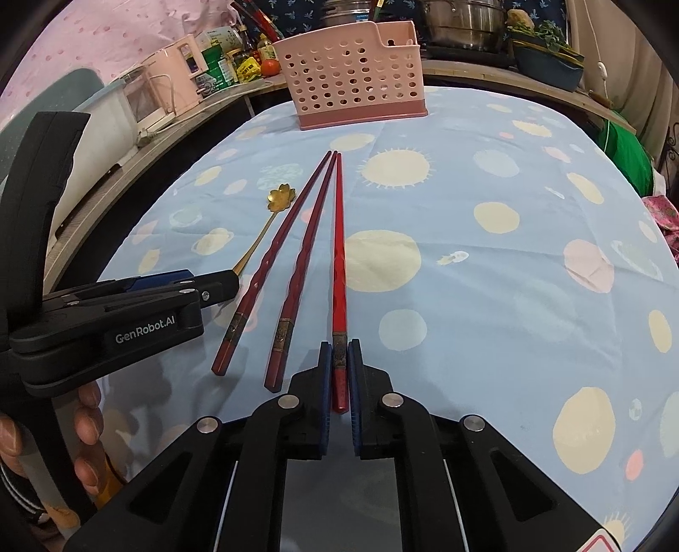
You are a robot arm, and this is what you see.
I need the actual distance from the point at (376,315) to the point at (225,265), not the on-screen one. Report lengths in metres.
Approx. 0.124 metres.
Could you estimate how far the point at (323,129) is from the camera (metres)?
Approx. 0.317 metres.
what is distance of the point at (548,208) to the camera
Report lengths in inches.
Approx. 6.0 inches.
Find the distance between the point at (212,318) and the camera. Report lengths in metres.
Approx. 0.162 metres.
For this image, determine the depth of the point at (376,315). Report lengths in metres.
Approx. 0.139 metres.
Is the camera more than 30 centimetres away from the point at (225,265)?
No.
